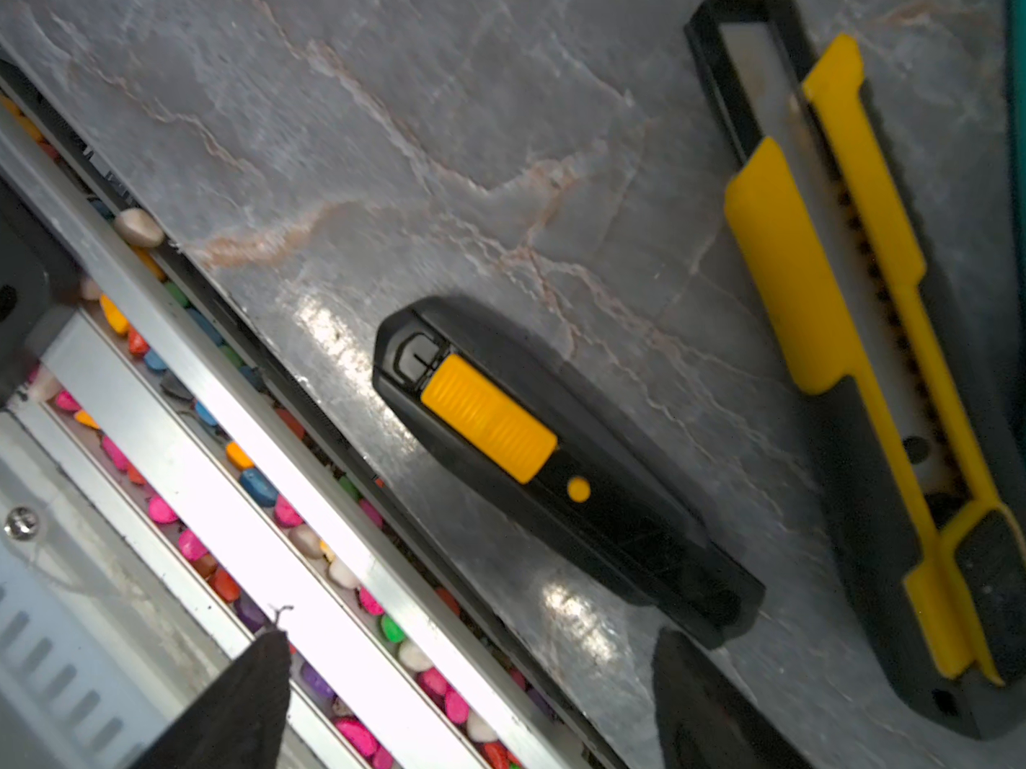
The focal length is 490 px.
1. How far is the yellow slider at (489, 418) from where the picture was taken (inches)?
4.4
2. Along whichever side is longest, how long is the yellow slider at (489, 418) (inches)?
1.2
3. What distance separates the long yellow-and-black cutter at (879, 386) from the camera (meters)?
0.102
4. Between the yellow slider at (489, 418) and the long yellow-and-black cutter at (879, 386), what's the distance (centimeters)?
8.2
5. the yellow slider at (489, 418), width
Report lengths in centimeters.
1.4
